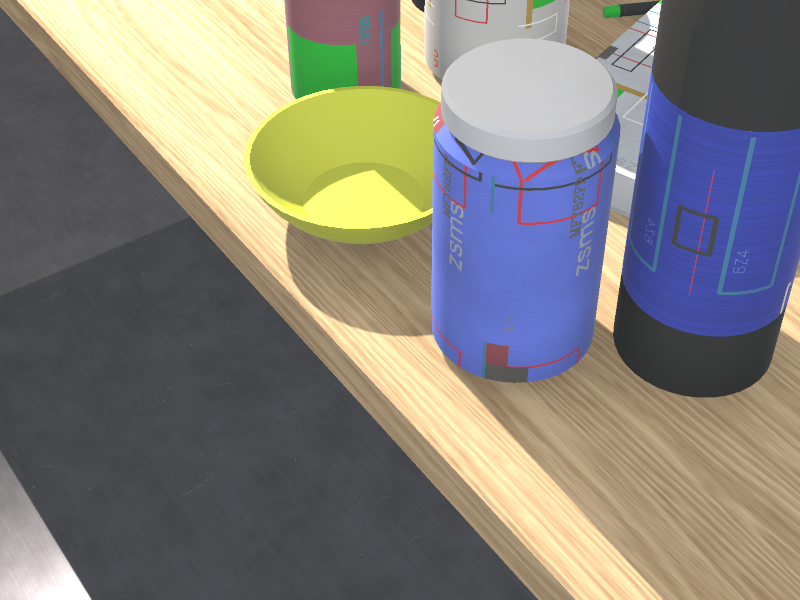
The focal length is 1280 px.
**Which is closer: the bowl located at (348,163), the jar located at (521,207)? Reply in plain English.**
Should be the jar.

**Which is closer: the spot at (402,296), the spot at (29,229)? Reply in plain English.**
Should be the spot at (402,296).

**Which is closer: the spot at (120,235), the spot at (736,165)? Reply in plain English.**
Should be the spot at (736,165).

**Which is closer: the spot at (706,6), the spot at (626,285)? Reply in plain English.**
Should be the spot at (706,6).

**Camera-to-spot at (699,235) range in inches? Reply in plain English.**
I'd estimate 20.8 inches.

